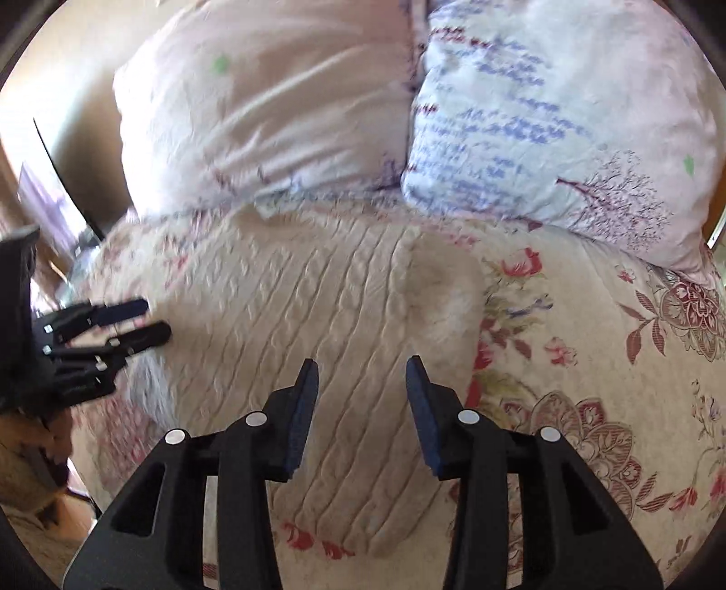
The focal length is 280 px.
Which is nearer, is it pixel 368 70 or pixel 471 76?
pixel 471 76

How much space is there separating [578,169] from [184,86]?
382mm

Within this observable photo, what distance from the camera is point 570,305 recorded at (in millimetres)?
177

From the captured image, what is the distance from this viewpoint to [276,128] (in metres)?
0.225

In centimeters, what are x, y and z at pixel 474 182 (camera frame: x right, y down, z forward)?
(9.6, -9.7, 21.3)

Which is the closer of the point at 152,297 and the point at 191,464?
the point at 191,464

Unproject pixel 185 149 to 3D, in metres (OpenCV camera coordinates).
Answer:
(-0.200, -0.164, 0.237)

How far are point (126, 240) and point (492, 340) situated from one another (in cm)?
62.4

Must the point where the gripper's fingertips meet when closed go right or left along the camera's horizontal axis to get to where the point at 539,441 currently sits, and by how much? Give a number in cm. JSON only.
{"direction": "right", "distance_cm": 5.1}

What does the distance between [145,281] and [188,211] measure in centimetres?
11.6

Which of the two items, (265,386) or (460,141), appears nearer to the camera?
(265,386)

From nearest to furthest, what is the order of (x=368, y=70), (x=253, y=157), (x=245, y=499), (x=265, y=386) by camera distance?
(x=245, y=499) → (x=265, y=386) → (x=368, y=70) → (x=253, y=157)

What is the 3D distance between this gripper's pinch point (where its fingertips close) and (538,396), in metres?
0.119

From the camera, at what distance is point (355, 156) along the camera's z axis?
0.798ft

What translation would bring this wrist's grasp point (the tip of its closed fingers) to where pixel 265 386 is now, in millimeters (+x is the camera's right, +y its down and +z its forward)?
(-60, 19, 27)

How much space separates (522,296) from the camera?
0.193 meters

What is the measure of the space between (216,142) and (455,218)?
0.256 metres

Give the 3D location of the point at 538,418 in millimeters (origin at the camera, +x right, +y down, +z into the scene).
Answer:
(111, 78, 138)

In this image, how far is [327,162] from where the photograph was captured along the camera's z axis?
0.819ft

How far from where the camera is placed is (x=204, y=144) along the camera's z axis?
0.761 feet

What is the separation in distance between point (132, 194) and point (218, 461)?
1.532 feet

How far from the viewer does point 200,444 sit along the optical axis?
0.066 m

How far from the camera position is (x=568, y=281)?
0.619ft

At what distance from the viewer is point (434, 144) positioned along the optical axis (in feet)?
0.712

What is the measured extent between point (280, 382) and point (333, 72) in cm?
25.6

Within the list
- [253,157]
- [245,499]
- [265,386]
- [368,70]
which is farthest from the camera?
[253,157]

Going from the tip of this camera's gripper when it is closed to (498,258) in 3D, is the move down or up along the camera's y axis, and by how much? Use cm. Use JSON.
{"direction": "up", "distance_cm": 6.8}
